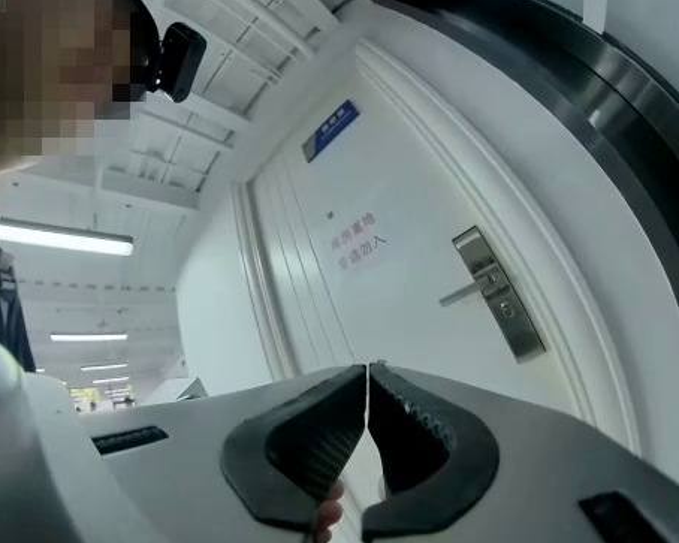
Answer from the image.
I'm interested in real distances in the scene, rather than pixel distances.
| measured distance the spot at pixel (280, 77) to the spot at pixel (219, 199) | 894 mm |
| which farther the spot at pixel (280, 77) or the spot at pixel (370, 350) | the spot at pixel (280, 77) |
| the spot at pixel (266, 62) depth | 1057 mm |
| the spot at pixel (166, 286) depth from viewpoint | 2978 mm |
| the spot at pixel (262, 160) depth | 1091 mm |
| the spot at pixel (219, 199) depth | 1417 mm |
